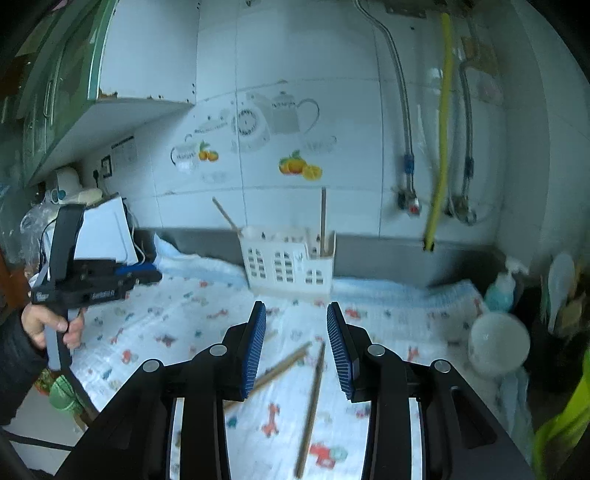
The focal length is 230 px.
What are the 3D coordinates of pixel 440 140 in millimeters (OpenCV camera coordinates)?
(284, -214, 335)

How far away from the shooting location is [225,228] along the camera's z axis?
603mm

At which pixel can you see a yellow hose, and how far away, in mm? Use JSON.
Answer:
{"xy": [441, 148], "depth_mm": 344}

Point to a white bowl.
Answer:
[498,343]

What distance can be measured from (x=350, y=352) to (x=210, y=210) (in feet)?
1.946

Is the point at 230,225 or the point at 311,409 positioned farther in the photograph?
the point at 230,225

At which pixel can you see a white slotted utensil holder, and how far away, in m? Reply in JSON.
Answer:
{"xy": [290, 264], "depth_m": 0.449}

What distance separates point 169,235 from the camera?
65.2cm

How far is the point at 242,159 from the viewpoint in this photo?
50.8 cm

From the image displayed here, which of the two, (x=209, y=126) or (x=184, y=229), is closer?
(x=209, y=126)

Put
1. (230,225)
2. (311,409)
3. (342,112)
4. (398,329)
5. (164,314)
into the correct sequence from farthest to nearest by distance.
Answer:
1. (230,225)
2. (164,314)
3. (342,112)
4. (398,329)
5. (311,409)

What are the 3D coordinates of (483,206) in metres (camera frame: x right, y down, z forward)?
(0.441, -0.103, 0.386)

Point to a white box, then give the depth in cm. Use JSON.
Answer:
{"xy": [105, 236], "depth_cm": 52.5}

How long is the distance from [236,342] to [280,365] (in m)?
0.281

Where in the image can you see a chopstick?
(323,222)

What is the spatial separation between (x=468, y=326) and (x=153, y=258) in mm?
949

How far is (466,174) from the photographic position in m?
0.347

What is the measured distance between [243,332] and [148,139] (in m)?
0.737

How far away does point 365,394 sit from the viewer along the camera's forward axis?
0.210 ft

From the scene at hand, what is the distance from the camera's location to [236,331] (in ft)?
0.306

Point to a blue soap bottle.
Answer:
[502,288]

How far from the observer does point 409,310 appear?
423 millimetres

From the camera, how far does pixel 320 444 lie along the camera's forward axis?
0.205m
